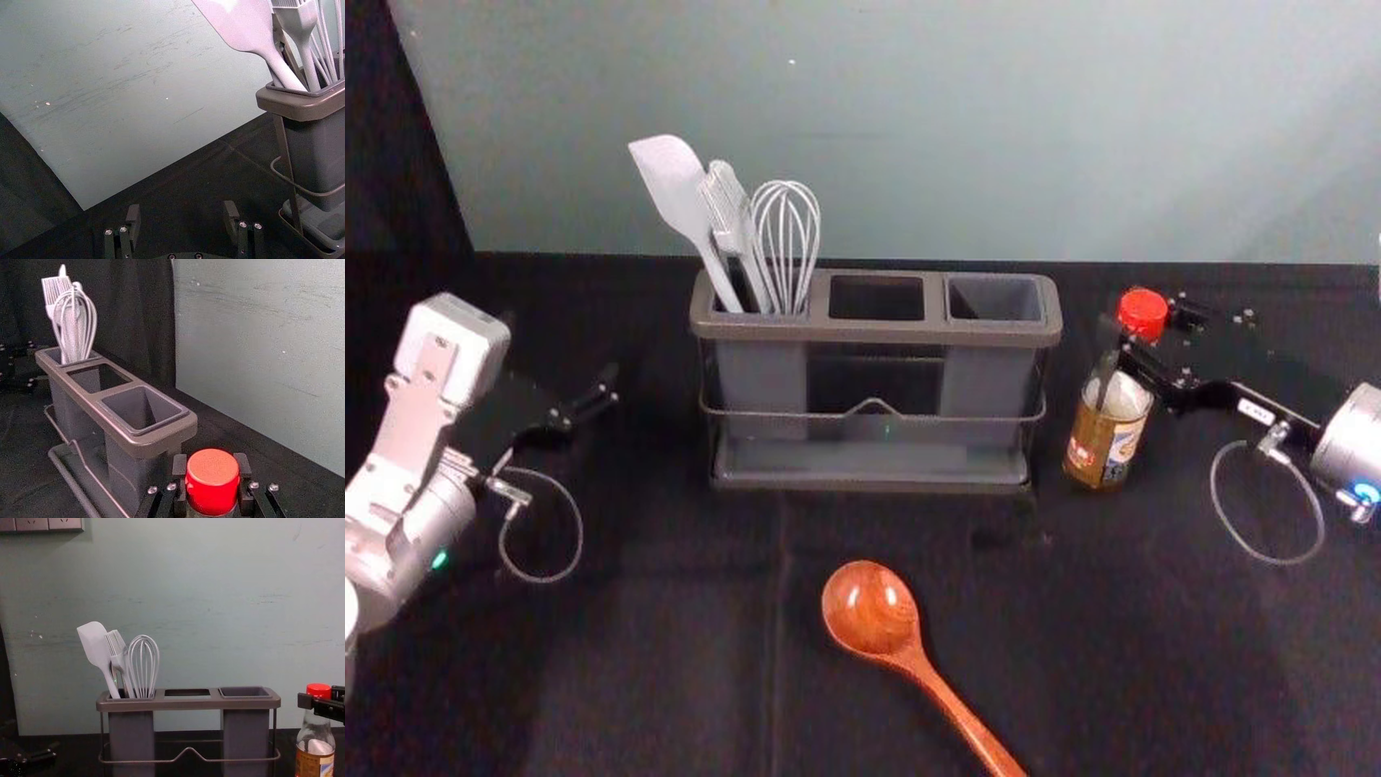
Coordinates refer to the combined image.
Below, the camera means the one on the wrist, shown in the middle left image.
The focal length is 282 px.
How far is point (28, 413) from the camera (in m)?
0.50
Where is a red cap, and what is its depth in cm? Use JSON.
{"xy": [212, 480], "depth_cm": 13.3}
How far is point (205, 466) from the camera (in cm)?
14.1
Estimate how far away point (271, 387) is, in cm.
78.6
